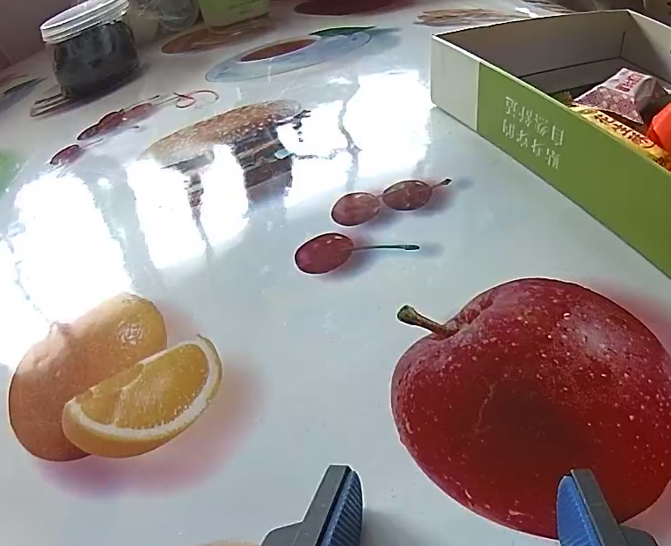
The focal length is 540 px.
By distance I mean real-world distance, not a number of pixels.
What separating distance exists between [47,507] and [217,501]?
0.184 feet

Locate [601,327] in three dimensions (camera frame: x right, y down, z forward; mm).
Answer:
(79, 15, 148)

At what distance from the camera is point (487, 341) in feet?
0.494

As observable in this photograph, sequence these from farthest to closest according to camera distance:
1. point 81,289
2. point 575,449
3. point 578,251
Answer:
point 81,289, point 578,251, point 575,449

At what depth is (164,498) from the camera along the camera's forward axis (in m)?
0.130

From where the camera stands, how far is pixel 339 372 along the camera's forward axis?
15.1cm

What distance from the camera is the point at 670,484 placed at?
0.357 feet

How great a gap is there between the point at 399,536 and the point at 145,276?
13.0cm

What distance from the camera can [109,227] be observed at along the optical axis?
0.723 ft

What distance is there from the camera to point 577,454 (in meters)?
0.120

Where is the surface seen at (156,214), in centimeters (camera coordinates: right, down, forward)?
(-7.7, -2.6, 22.2)

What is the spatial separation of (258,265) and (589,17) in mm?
233

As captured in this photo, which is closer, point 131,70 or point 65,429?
point 65,429

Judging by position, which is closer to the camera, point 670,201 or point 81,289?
point 670,201

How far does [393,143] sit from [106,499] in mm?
179

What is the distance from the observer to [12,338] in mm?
183

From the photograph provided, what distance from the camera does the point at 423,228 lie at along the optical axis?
0.190 m

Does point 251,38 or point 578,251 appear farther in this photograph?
point 251,38

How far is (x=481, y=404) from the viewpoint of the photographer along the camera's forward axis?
136mm

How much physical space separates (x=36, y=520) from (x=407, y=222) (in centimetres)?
15.8

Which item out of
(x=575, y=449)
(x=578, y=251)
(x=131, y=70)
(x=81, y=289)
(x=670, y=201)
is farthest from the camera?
(x=131, y=70)

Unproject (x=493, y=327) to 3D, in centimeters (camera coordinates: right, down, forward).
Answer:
(4.6, 1.6, 15.4)

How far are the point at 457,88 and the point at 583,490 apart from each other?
0.188 m
